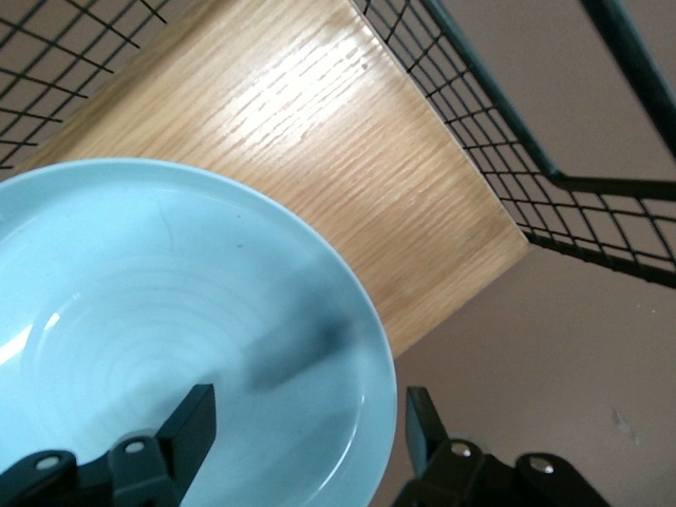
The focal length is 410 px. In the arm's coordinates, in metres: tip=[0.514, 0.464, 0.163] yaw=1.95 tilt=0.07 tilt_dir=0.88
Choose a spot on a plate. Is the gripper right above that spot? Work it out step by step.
Plate: pixel (158, 316)
Going straight down, the gripper lands at: (313, 403)
Gap right in the image ≈ -0.058 m
Gap up in the image ≈ 0.037 m
Image right, in the arm's axes = (cos(yaw), sin(yaw)) = (cos(1.95), sin(1.95)) = (-0.370, 0.929)
Image up, in the arm's axes = (-sin(yaw), cos(yaw)) = (-0.929, -0.370)
Move = gap right × image right + gap up × image up = -0.058 × (-0.370, 0.929) + 0.037 × (-0.929, -0.370) = (-0.013, -0.068) m
Target = tip + move = (0.514, 0.464) + (-0.013, -0.068) = (0.501, 0.396) m
Length of the move = √((-0.013)² + (-0.068)²) = 0.069 m
Lined up (within 0.02 m)? 0.069 ≥ 0.02, so no
